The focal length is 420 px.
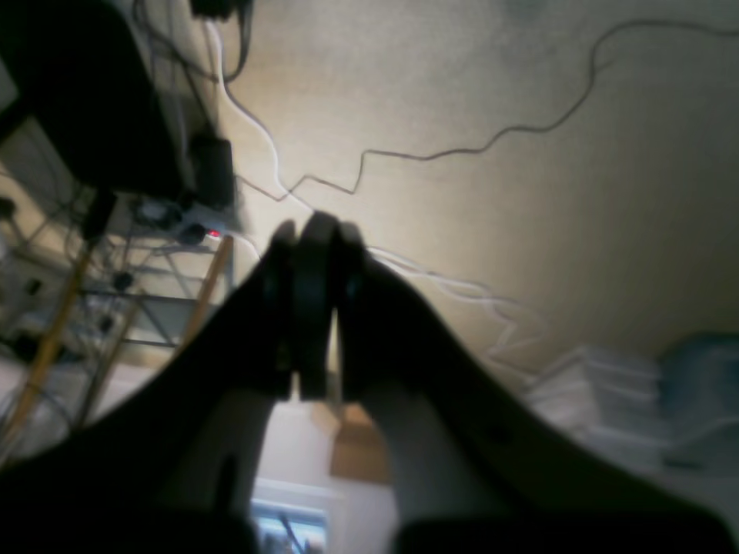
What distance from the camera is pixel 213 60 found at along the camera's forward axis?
1.240 ft

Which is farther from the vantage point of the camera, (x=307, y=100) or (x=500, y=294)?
(x=500, y=294)

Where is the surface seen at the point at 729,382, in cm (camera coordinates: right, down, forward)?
(45.3, 13.4, 58.4)

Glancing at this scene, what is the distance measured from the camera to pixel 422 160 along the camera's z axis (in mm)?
437

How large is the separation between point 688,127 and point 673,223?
0.116m

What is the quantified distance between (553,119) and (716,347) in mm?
431

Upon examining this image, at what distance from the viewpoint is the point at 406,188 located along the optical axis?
467mm

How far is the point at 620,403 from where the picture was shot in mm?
634

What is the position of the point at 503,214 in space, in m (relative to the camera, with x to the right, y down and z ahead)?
(0.145, -0.069, 0.483)

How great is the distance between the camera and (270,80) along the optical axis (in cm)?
38.7

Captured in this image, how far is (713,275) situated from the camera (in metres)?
0.529

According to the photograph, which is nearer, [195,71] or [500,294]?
[195,71]

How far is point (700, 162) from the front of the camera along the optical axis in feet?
1.383

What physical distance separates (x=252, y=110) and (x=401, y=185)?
0.173 m

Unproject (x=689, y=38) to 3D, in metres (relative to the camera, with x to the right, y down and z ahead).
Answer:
(0.238, -0.179, 0.342)

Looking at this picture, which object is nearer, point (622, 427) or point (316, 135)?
point (316, 135)

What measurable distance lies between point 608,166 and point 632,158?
0.064ft

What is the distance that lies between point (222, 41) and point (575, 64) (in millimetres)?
299

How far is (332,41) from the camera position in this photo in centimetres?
35.8

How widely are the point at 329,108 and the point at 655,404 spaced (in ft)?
1.982

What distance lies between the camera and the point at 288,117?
415 mm
